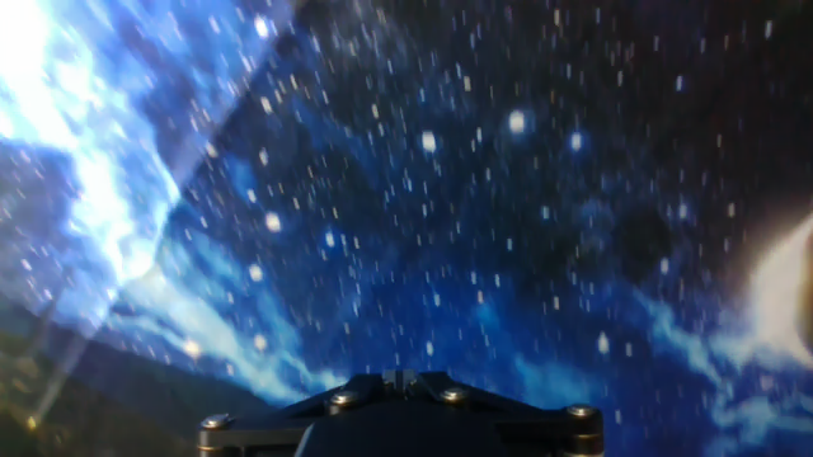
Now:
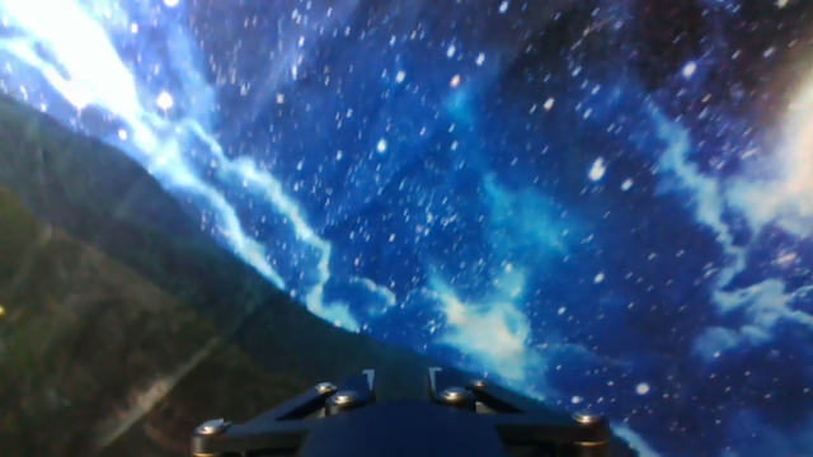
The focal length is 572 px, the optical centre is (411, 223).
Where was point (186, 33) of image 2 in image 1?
[271, 296]
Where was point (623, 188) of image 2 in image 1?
[627, 355]
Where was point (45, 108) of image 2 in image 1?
[170, 360]
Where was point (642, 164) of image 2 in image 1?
[639, 334]
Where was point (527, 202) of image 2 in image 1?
[552, 372]
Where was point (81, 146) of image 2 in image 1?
[201, 381]
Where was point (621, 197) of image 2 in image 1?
[626, 359]
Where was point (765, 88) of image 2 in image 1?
[729, 270]
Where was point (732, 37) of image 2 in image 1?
[694, 240]
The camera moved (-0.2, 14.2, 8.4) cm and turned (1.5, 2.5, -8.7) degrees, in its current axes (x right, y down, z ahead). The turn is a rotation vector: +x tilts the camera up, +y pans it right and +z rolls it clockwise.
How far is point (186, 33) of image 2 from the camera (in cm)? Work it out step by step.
In image 1: (271, 296)
Lens distortion: small
Without the rotation = (271, 296) rotated by (-1.5, -2.5, 8.7) degrees = (233, 288)
Shift in y = 288 - 33 = 255 px
Pixels from centre = 288 - 223 = 65 px
Depth = (focal length * move down - pixels from centre * move ahead) / shift = (572 * 14.2 - 65 * 8.4) / 255 = (8122.4 - 546) / 255 = 7576.4 / 255 = 29.7 cm
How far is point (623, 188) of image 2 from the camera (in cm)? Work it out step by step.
In image 1: (627, 355)
Lens distortion: small
Without the rotation = (627, 355) rotated by (-1.5, -2.5, 8.7) degrees = (577, 398)
Shift in y = 398 - 188 = 210 px
Pixels from centre = 398 - 223 = 175 px
Depth = (focal length * move down - pixels from centre * move ahead) / shift = (572 * 14.2 - 175 * 8.4) / 210 = (8122.4 - 1470) / 210 = 6652.4 / 210 = 31.7 cm
